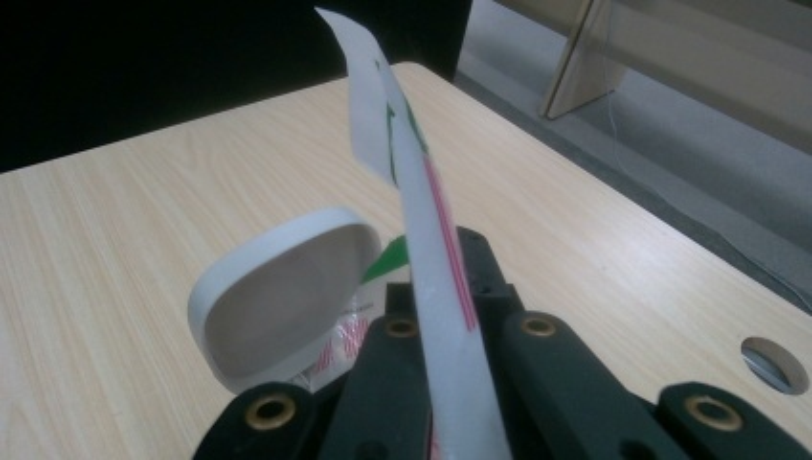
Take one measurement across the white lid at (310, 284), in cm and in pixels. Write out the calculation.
Real size ≈ 7.4 cm
Endpoints: (202, 349), (380, 244)
Apparent size = √((380 − 202)² + (349 − 244)²) = 207 px
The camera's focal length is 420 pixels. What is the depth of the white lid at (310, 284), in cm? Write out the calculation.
Depth = focal length × real size ÷ apparent size = 420 × 7.4 ÷ 207 = 15.0 cm
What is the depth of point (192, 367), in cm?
28.2
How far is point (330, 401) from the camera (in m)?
0.06
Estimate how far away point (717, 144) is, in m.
1.88
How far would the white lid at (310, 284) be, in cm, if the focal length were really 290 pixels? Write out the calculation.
Depth = focal length × real size ÷ apparent size = 290 × 7.4 ÷ 207 = 10.4 cm
